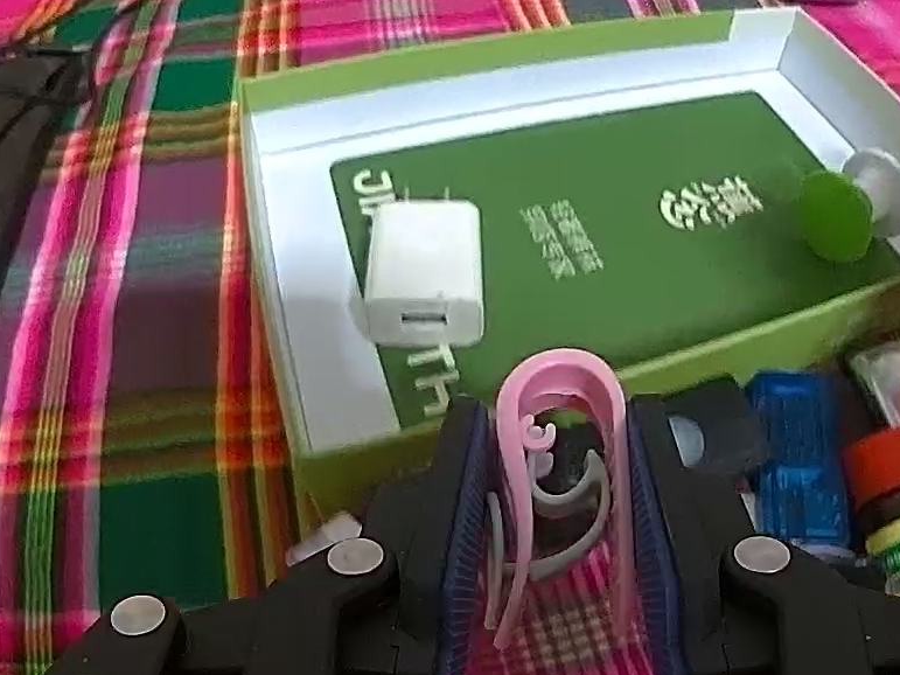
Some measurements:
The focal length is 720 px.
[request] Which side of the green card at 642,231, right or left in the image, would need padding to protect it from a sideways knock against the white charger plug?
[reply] Left.
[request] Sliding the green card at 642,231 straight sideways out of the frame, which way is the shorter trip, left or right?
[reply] Right.
